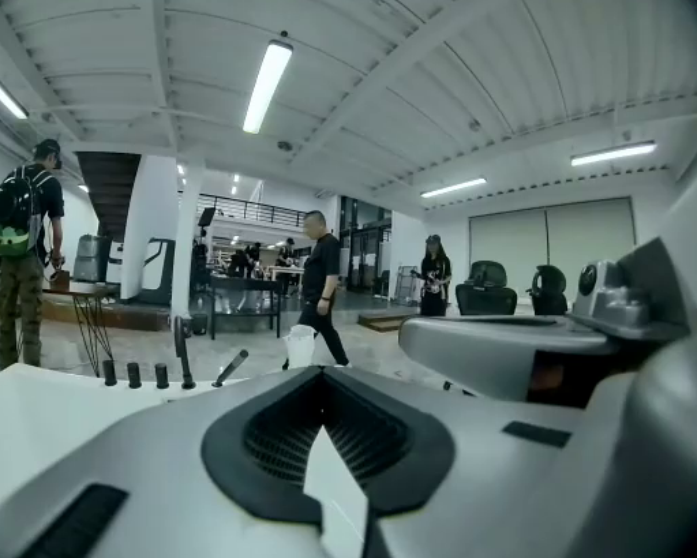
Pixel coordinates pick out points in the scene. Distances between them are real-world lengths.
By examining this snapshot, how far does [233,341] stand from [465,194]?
203.55 inches

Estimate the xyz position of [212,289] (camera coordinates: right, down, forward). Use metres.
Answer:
(-1.759, 0.164, 2.331)

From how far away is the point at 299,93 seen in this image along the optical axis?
1645 mm

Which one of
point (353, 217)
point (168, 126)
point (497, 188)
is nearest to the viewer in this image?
point (168, 126)

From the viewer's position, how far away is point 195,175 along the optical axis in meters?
2.296

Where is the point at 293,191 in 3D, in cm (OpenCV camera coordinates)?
(-152.4, -250.5, 543.3)

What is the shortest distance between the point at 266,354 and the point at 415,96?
3.313m

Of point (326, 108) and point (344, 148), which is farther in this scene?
point (344, 148)

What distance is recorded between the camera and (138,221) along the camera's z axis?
2122mm

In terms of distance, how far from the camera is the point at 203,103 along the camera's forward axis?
1535 mm

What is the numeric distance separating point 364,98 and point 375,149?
114.9 cm

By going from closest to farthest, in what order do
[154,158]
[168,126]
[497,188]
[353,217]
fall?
[168,126]
[154,158]
[497,188]
[353,217]

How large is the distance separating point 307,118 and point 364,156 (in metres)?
1.130

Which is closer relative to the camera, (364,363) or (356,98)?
(356,98)

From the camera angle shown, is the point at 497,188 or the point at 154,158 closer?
the point at 154,158

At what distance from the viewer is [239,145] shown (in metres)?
2.481

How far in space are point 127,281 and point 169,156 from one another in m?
2.018

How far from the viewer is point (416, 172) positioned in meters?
3.326

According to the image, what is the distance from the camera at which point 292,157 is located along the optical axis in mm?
2938

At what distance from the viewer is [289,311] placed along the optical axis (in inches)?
135.13

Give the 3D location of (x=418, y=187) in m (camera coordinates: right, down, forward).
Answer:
(1.313, -1.660, 3.556)

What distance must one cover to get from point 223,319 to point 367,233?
4.163 m

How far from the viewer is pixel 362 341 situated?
3165 millimetres
